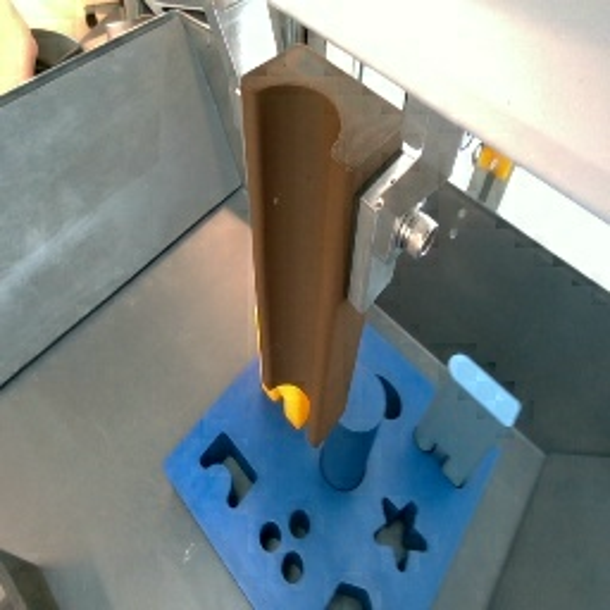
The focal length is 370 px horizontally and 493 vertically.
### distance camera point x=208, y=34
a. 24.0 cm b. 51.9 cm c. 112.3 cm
b

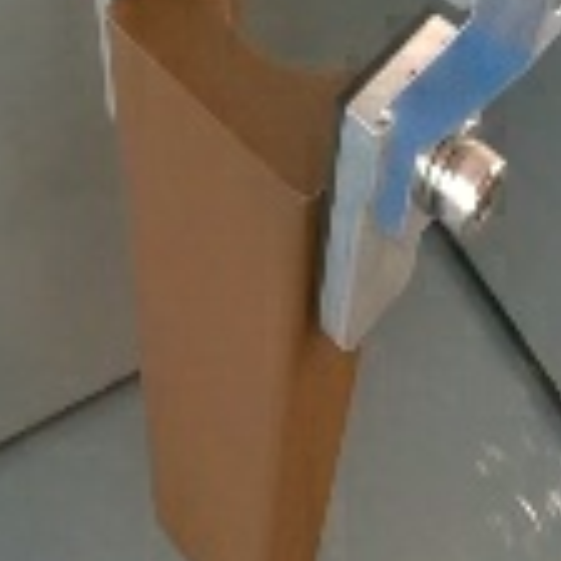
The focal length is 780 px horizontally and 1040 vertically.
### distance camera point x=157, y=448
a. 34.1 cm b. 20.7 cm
b

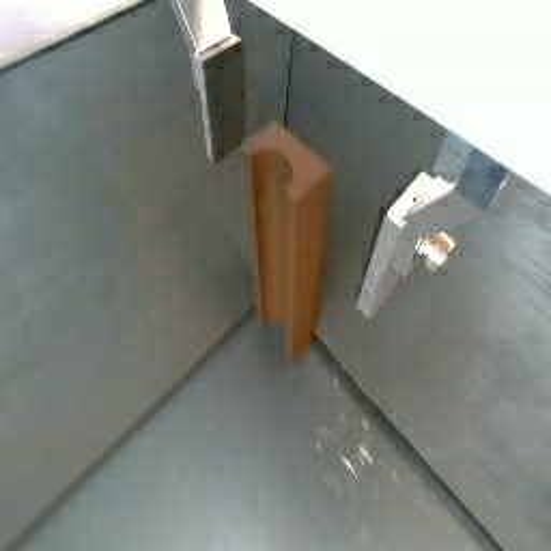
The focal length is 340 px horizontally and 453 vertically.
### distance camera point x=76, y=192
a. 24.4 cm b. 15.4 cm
a

